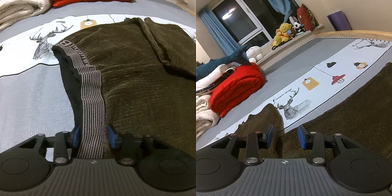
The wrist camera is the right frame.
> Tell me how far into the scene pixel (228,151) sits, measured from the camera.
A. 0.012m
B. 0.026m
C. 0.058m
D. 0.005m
C
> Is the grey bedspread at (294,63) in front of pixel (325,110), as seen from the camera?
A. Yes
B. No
B
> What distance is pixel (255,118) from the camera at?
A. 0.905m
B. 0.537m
B
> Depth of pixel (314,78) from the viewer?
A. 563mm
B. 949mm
A
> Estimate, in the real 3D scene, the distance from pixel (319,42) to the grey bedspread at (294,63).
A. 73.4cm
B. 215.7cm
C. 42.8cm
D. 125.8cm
C
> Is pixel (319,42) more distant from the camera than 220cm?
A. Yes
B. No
B
